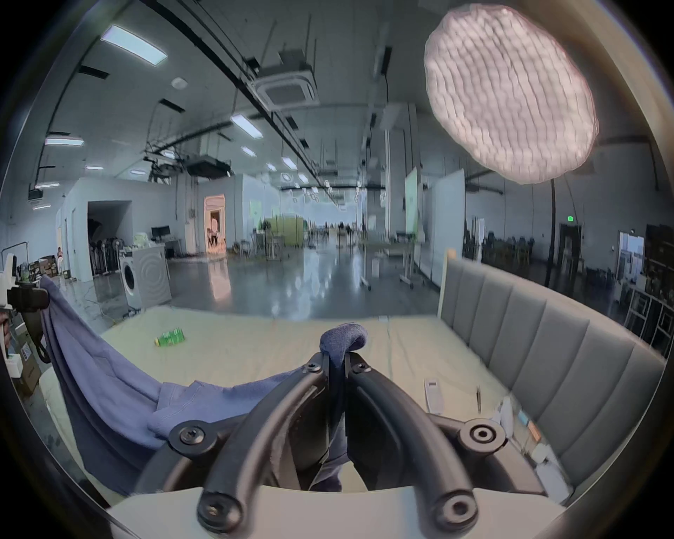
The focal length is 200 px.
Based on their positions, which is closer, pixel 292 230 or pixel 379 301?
pixel 379 301

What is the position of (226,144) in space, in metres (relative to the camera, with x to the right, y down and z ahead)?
(-4.204, -4.756, 5.831)

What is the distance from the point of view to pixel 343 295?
2913 mm

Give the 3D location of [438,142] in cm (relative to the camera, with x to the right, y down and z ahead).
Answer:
(366.0, -460.4, 564.5)

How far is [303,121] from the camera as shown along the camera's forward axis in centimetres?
596.9

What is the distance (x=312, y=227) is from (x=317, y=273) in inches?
131.86

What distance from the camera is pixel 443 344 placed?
77.1 cm

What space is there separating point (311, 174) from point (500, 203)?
8.095 meters

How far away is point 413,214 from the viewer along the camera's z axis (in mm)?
3761

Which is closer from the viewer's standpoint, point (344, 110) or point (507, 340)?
point (507, 340)

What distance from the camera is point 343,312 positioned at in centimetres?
232.1

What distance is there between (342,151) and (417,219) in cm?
530.6

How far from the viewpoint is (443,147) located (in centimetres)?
574.9

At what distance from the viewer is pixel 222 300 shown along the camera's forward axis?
2.571 metres

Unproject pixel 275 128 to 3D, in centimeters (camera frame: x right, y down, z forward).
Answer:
(-162.8, -370.7, 422.8)

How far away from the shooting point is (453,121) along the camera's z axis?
73.6 centimetres

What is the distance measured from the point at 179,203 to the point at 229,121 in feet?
13.248

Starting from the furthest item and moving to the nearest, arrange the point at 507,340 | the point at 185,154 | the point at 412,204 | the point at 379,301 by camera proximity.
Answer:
the point at 185,154
the point at 412,204
the point at 379,301
the point at 507,340

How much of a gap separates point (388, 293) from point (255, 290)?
2134mm

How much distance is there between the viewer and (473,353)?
0.661 meters

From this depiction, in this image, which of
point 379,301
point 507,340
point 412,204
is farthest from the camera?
point 412,204

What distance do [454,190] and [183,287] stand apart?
4.837 m

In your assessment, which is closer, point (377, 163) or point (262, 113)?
point (262, 113)
